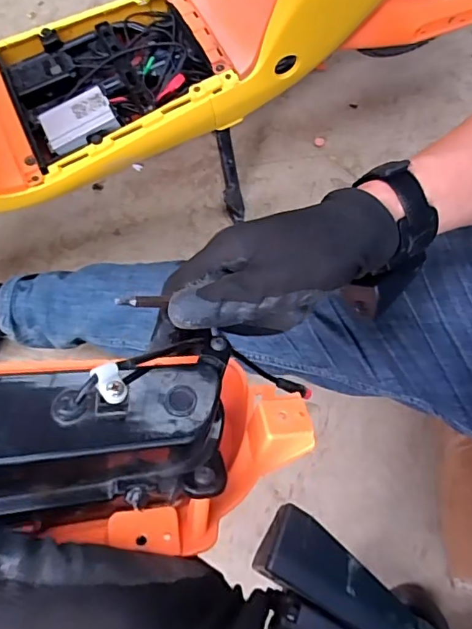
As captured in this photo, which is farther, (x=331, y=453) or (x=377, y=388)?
(x=331, y=453)

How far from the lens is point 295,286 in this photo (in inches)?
10.46

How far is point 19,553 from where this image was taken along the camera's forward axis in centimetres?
20.6

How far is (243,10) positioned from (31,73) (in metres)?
0.344

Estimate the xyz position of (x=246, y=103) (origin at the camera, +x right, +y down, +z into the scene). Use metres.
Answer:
(0.017, -0.332, 0.694)

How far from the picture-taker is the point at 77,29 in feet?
2.331

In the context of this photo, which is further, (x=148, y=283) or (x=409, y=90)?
(x=409, y=90)

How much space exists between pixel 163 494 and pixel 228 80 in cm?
58.0

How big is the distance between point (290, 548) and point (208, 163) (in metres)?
0.774

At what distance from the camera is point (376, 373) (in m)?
0.468

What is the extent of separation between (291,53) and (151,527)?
0.625m

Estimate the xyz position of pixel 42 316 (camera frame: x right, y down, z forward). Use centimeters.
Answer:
(-25.2, -0.8, 67.0)

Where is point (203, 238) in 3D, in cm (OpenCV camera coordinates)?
(-5.5, -14.4, 84.1)

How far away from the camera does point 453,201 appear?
0.308 meters

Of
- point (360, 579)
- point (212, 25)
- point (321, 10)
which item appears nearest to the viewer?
point (360, 579)

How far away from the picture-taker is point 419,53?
0.940 meters

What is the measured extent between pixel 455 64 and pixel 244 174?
54.5cm

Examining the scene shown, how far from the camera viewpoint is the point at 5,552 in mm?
208

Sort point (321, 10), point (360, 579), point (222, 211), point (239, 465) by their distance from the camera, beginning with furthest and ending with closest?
1. point (222, 211)
2. point (321, 10)
3. point (239, 465)
4. point (360, 579)

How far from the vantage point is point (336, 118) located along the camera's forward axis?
907 millimetres

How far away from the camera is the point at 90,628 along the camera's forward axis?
0.631ft

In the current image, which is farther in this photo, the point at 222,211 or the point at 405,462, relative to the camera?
the point at 222,211

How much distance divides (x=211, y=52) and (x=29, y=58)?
0.947 ft
